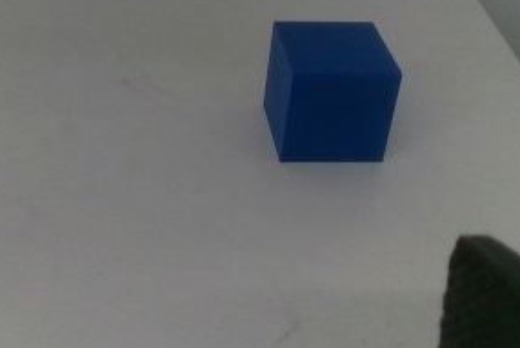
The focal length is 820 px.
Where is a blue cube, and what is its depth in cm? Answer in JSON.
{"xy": [330, 88], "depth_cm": 38.0}
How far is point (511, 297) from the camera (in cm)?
9.8
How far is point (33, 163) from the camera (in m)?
0.39
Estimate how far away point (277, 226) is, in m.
0.37
